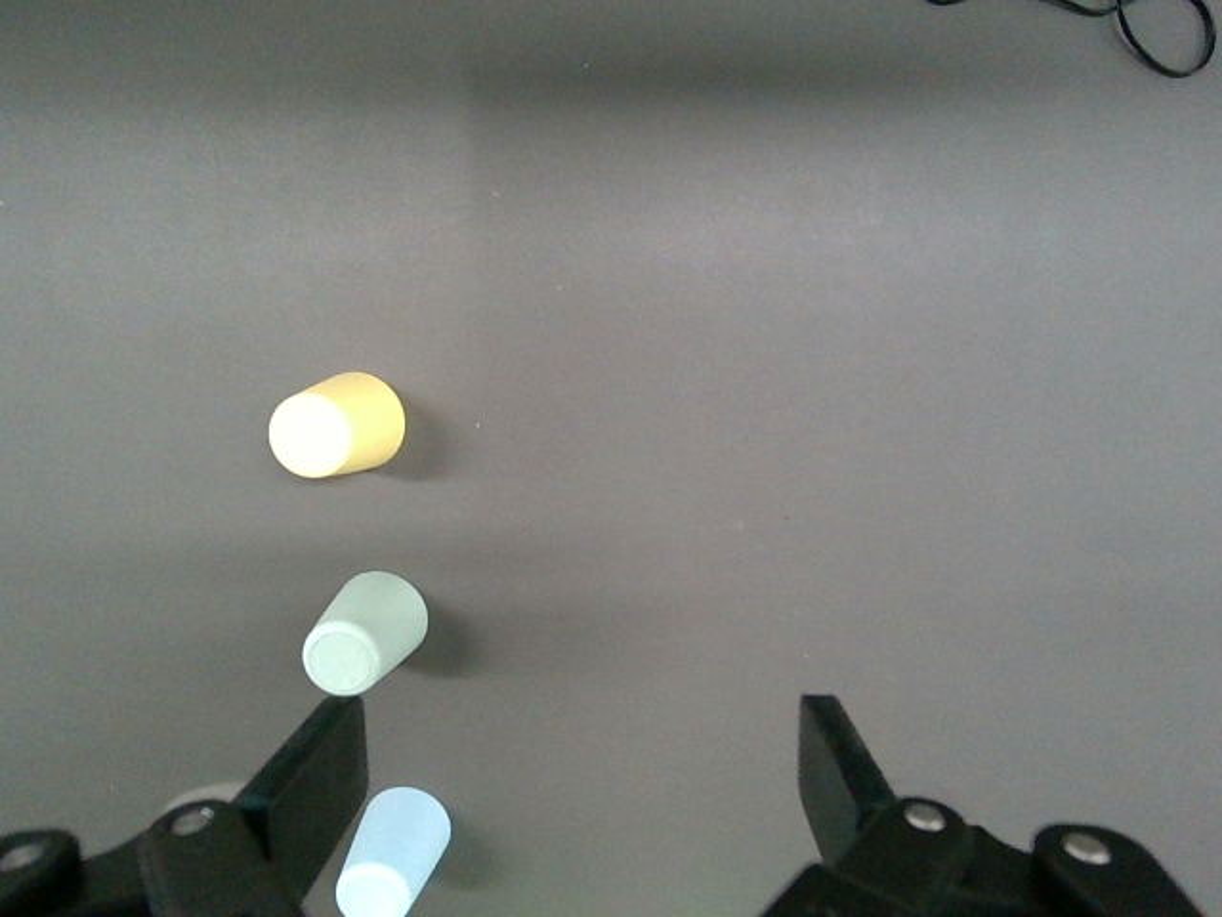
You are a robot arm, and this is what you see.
<question>The yellow cup seen at x=346, y=425 — how wide is it in reality? (in inches) Leave out the unit.</question>
<answer>3</answer>
<question>Tell me the actual length of the yellow cup seen at x=346, y=425. (in inches) Leave out the unit.</question>
<answer>4</answer>
